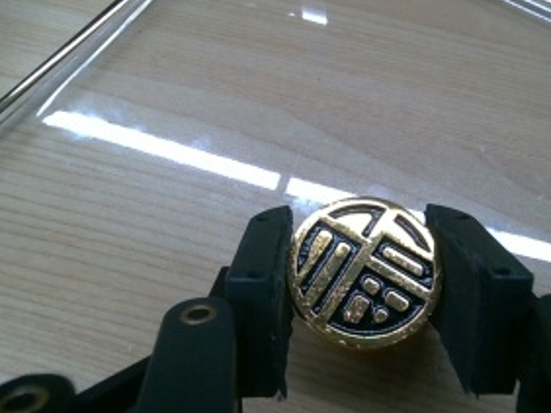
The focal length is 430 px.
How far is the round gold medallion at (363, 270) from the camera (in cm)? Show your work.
Physical size: about 3.1 cm
Edge pixels: (363, 198), (363, 347)
Size in the image = 347 - 198 = 149 px
Distance from the camera = focal length * physical size / size in the image = 430 * 3.1 / 149 = 8.9 cm
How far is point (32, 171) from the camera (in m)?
0.13
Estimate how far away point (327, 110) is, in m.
0.14
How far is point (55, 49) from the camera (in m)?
0.15
